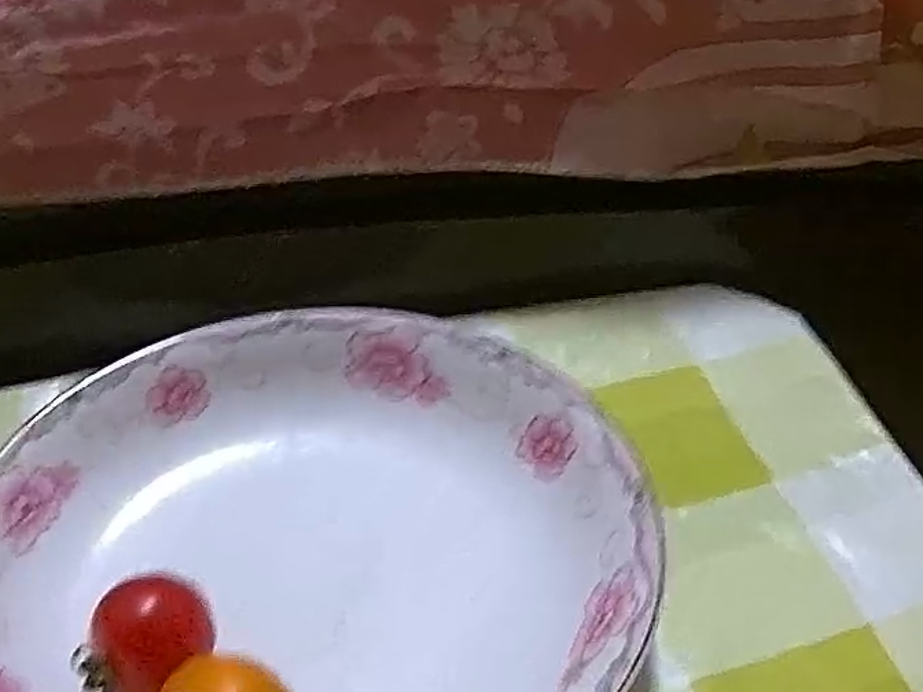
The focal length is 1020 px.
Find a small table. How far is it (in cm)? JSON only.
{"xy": [820, 595], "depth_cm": 25.5}
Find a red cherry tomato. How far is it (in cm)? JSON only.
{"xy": [153, 633], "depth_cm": 23.2}
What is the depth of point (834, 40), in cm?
30.5
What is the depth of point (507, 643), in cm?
24.7
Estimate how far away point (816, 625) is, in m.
0.248
